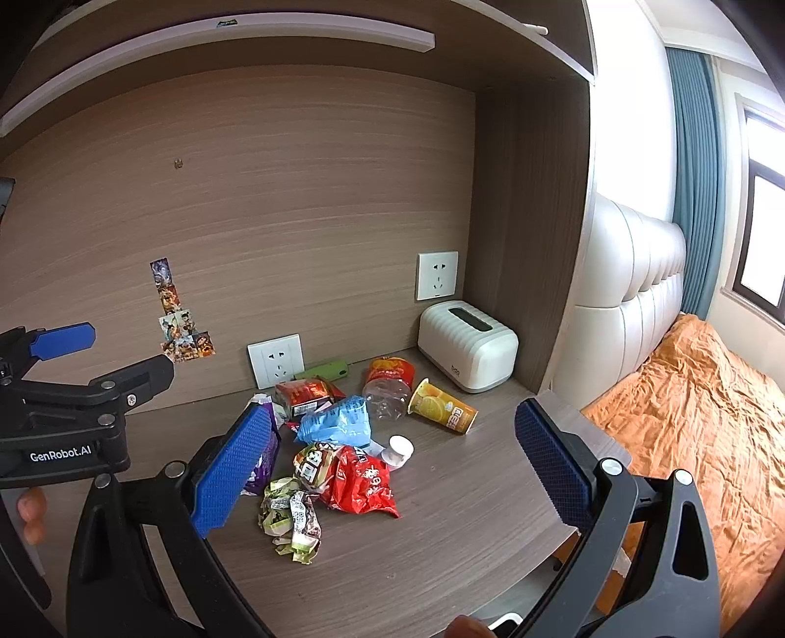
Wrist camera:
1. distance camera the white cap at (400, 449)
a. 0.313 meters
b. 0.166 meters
a
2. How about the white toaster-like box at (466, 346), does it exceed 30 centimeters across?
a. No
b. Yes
a
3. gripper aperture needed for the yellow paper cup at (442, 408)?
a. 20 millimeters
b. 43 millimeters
b
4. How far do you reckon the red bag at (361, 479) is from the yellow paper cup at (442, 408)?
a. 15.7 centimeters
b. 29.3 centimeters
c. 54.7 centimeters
a
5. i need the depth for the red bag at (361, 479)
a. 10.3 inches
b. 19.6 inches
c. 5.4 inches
a
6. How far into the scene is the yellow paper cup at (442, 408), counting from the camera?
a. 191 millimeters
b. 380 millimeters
b
